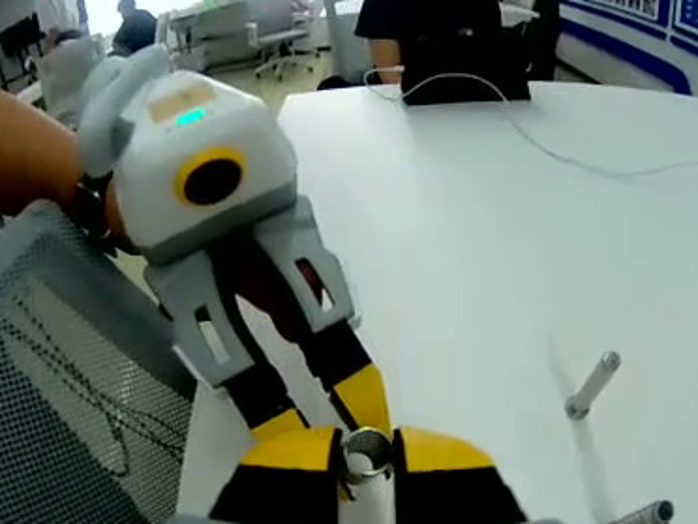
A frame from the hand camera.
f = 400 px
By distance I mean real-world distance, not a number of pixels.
1. What's the spatial distance between pixel (184,10) and pixel (614,318)?
4916 mm.
2. Roughly how far is pixel (147,329) from pixel (119,74) in the actual scene?
182 mm.
3. depth of pixel (119,74)
123 mm.
4. Less than 8000 mm between the lens and pixel (184,10)? (Y/N)
Y.
